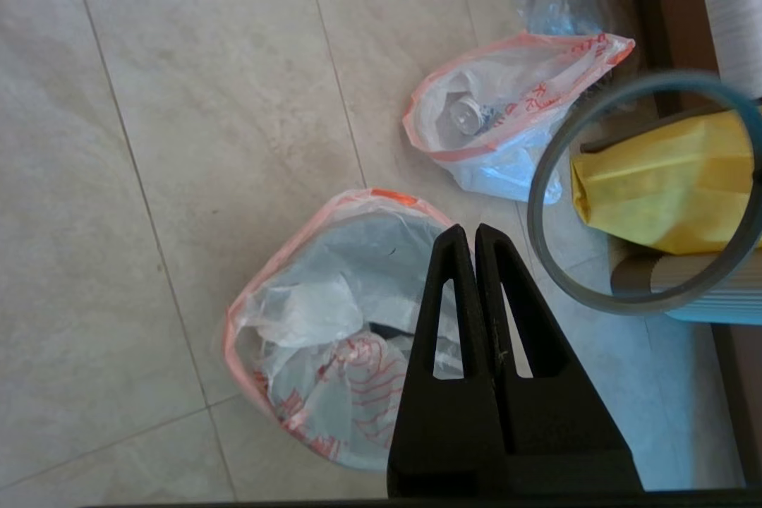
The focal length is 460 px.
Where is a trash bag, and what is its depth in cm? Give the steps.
Location: (328, 305)
Endpoints: (293, 435), (360, 190)
Size in the image = sqrt((360 - 293)^2 + (435 - 190)^2) = 254 px
True size ≈ 23.2 cm
Depth = focal length * true size / size in the image = 460 * 23.2 / 254 = 42.0 cm
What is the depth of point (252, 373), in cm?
38.7
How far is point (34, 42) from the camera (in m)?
0.555
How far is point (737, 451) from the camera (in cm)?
121.0
